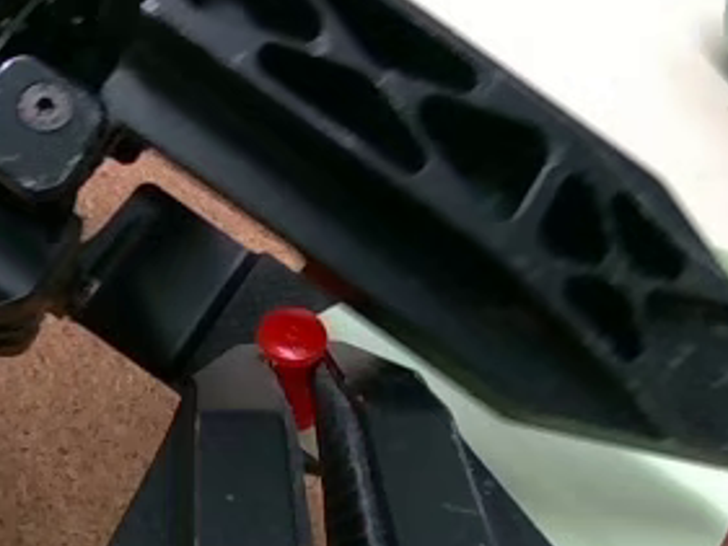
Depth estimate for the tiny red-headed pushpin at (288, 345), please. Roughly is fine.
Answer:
About 9 cm.
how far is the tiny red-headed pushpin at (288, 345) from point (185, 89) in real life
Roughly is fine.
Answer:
About 3 cm.
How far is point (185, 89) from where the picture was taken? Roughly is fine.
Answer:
About 11 cm.
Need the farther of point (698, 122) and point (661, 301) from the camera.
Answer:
Point (698, 122).
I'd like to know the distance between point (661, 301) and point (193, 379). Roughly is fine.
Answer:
About 5 cm.
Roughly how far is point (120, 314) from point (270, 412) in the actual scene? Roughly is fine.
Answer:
About 6 cm.
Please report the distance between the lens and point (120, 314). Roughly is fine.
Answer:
About 14 cm.
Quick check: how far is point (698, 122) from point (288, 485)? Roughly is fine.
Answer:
About 48 cm.
